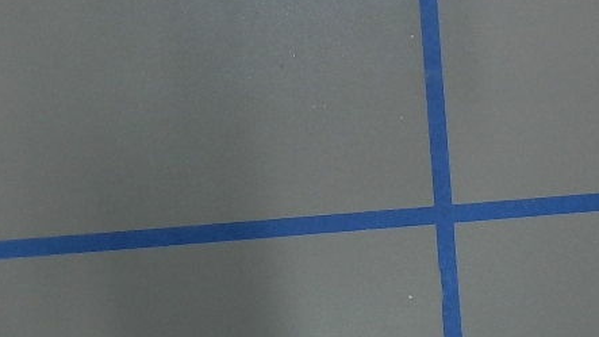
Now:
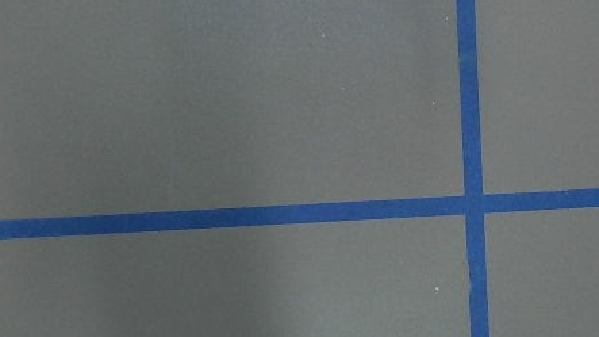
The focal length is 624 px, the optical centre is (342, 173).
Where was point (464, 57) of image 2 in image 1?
[430, 73]
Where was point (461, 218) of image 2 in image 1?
[432, 228]
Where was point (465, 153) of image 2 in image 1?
[434, 165]
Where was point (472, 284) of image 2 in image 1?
[444, 292]
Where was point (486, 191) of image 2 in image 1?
[454, 201]
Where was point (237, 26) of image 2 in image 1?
[211, 49]
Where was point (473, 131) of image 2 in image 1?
[441, 144]
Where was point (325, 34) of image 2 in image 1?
[295, 55]
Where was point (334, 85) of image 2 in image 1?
[306, 104]
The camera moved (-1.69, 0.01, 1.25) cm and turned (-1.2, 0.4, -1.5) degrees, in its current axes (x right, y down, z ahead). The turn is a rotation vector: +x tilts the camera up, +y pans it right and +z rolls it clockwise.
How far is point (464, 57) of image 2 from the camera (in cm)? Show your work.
Same point in image 1: (430, 73)
Lens distortion: small
Without the rotation = (430, 73) rotated by (1.2, -0.4, 1.5) degrees = (429, 62)
Shift in x = 429 - 464 = -35 px
Pixels from centre = 429 - 342 = 87 px
Depth = (focal length * move right - pixels from centre * move ahead) / shift = (624 * (-1.69) - 87 * 1.25) / (-35) = (-1054.56 - 108.75) / (-35) = -1163.31 / (-35) = 33.2 cm
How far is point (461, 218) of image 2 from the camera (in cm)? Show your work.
Same point in image 1: (432, 228)
Lens distortion: small
Without the rotation = (432, 228) rotated by (1.2, -0.4, 1.5) degrees = (426, 217)
Shift in x = 426 - 461 = -35 px
Pixels from centre = 426 - 342 = 84 px
Depth = (focal length * move right - pixels from centre * move ahead) / shift = (624 * (-1.69) - 84 * 1.25) / (-35) = (-1054.56 - 105) / (-35) = -1159.56 / (-35) = 33.1 cm
